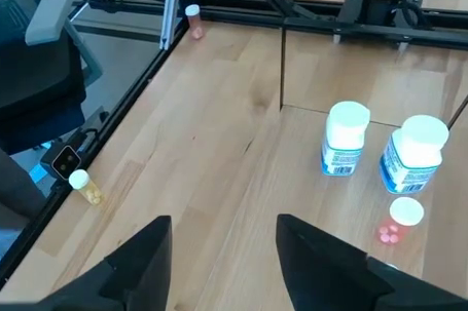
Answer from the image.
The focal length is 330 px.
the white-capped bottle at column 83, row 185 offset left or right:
left: 166 millimeters
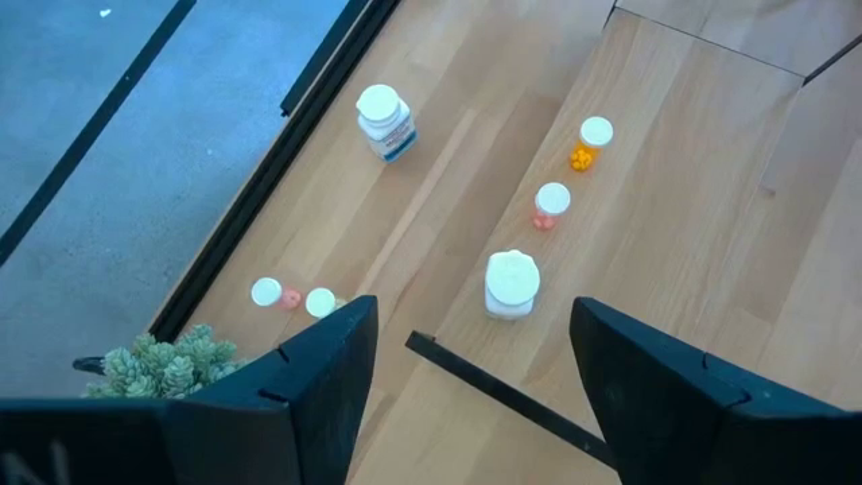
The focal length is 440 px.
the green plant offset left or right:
left: 232 millimeters
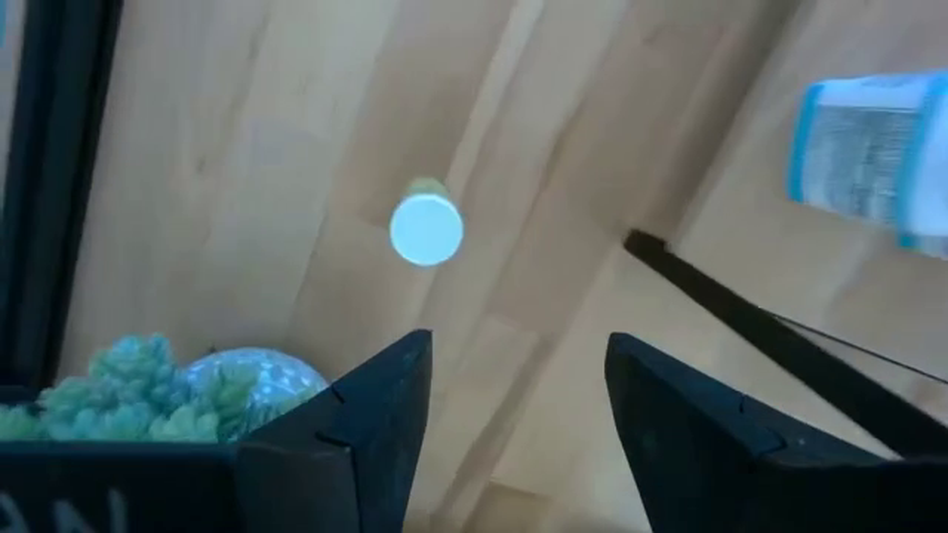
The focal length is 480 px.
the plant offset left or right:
left: 123 millimeters
